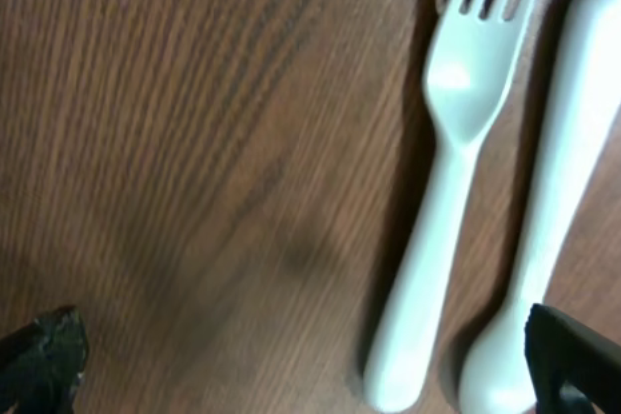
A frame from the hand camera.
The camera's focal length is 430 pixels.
**Question:** Which direction, left or right, would the white fork seen at (476, 47) need to go to end up on the other side of the white spoon seen at (606, 22) as seen by the camera?
**Answer:** Right

**Question:** If someone pokes the left side of the white spoon seen at (606, 22) from the camera's perspective, does it slide farther or closer with respect to the white fork seen at (476, 47)?
**Answer:** Farther

